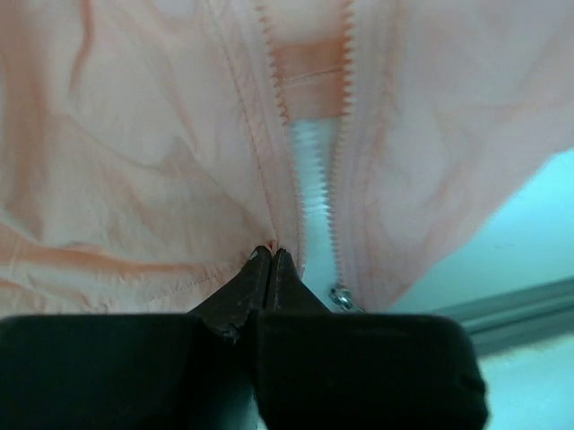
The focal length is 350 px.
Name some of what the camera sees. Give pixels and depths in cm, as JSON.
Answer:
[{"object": "metal zipper slider", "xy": [341, 296], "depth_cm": 17.4}]

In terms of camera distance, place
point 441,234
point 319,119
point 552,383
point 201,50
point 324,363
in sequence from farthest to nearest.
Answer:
point 552,383 → point 441,234 → point 319,119 → point 201,50 → point 324,363

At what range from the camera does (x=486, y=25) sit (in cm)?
13.6

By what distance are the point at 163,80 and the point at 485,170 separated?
0.464ft

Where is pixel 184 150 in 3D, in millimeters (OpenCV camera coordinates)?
(-38, -25, 129)

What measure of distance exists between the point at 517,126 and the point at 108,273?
0.609 ft

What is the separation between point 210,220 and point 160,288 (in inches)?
1.43

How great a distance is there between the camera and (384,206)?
156 millimetres

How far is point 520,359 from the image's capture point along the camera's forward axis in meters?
0.223

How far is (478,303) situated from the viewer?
20.5cm

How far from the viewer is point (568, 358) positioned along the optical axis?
9.16 inches

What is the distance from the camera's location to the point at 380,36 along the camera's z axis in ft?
0.418

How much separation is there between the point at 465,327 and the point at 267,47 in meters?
0.193

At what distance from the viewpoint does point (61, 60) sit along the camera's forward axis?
4.44 inches

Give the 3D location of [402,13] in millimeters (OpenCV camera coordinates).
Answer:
(42, -74, 126)

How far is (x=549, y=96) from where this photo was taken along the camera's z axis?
0.493 ft

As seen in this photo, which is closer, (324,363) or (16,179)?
(324,363)
